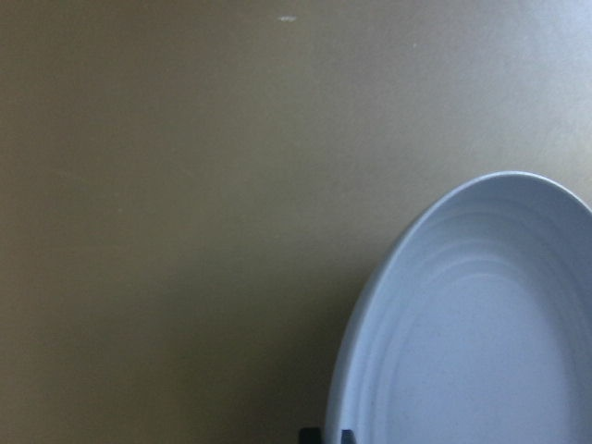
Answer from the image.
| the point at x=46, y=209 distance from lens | 6 in |
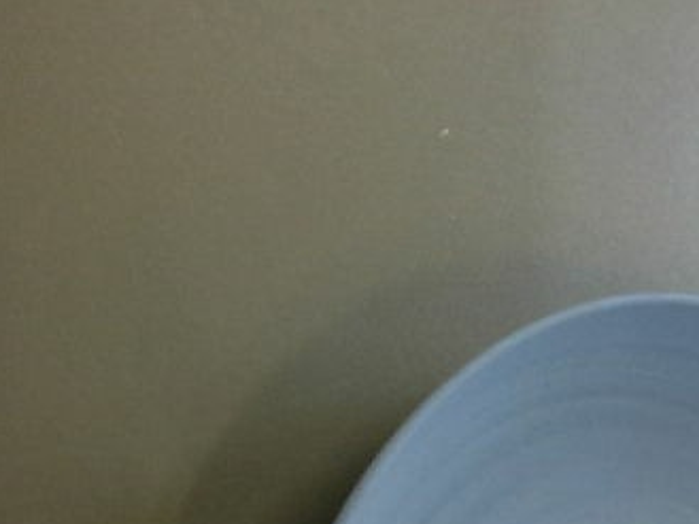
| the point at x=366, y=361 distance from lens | 9 in |
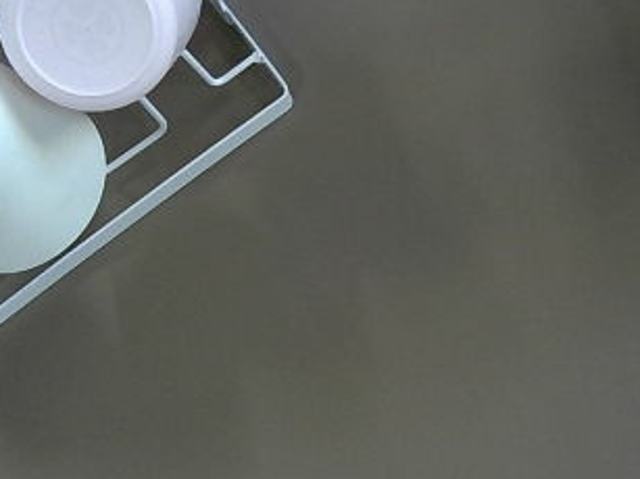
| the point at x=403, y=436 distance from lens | 17 in |
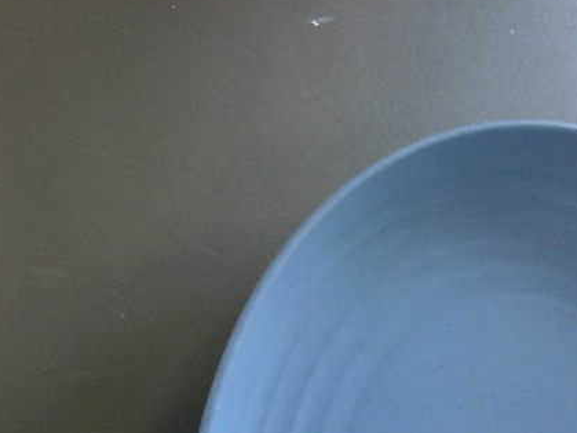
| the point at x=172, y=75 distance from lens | 8 in |
